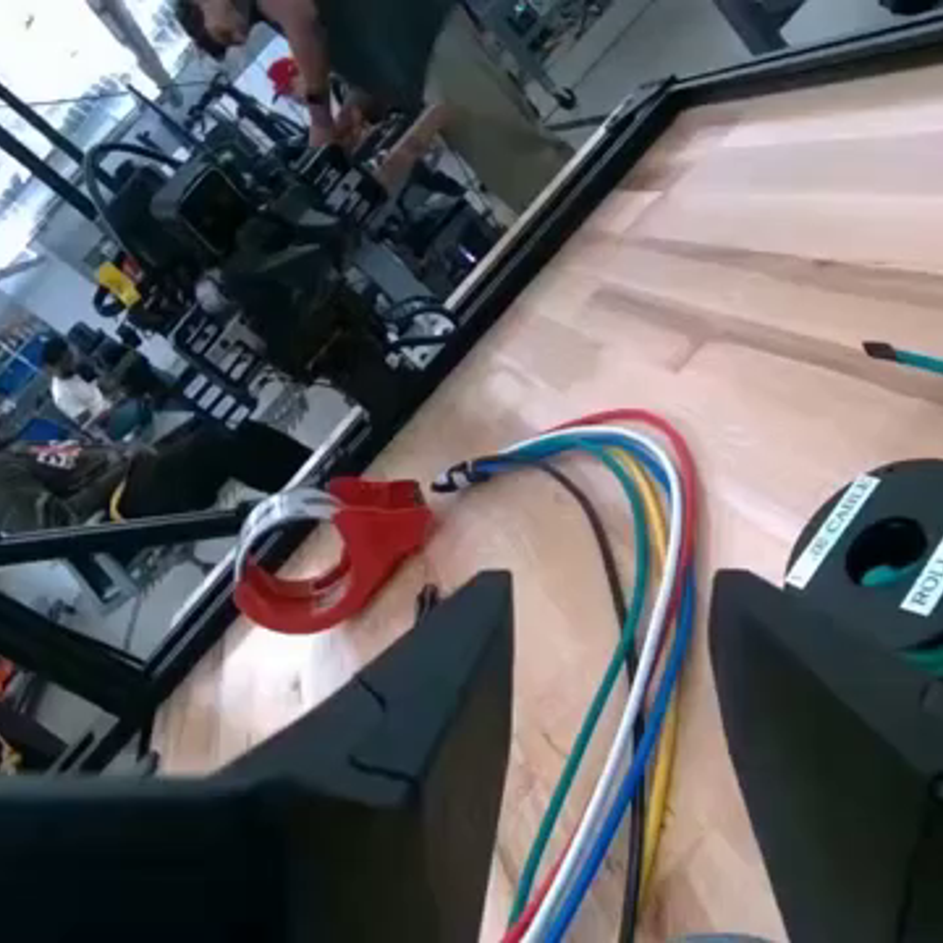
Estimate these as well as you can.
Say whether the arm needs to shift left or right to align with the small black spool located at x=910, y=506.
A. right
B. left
A.
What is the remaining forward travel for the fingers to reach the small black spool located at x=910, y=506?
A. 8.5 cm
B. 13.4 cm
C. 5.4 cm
B.
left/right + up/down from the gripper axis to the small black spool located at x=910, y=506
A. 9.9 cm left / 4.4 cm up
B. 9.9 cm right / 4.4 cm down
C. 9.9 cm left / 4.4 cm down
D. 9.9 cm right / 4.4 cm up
B.
